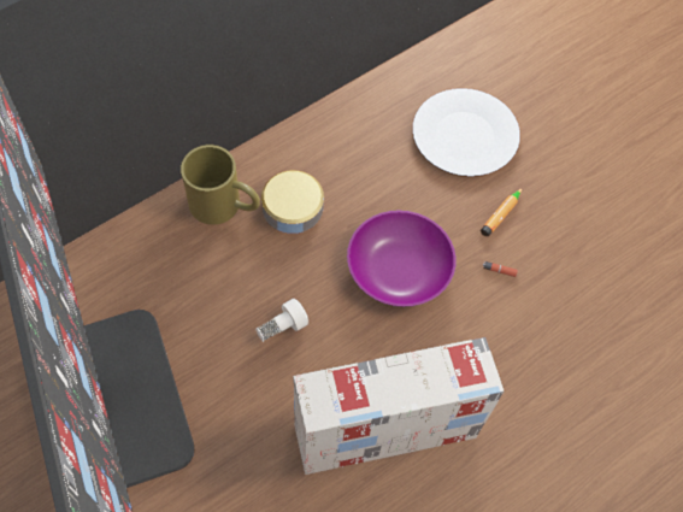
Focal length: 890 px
Tell me the distance from the viewpoint to the monitor located at x=60, y=331.
Answer: The image puts the monitor located at x=60, y=331 at a depth of 31.6 inches.
What distance is pixel x=433, y=294 from the camera at?
Answer: In this image, the depth of pixel x=433, y=294 is roughly 45.4 inches.
Does the can located at x=292, y=201 fall at a range of less than 100 inches from the camera?
Answer: Yes.
Say the depth of the bolt located at x=284, y=321.
Answer: Looking through the camera, the bolt located at x=284, y=321 is about 44.2 inches away.
Guess how far the bowl located at x=401, y=258 is from the lens.
Answer: The range from the camera to the bowl located at x=401, y=258 is 47.2 inches.
Range to pixel x=105, y=371?
Answer: Along the camera's viewing axis, pixel x=105, y=371 is 43.3 inches out.
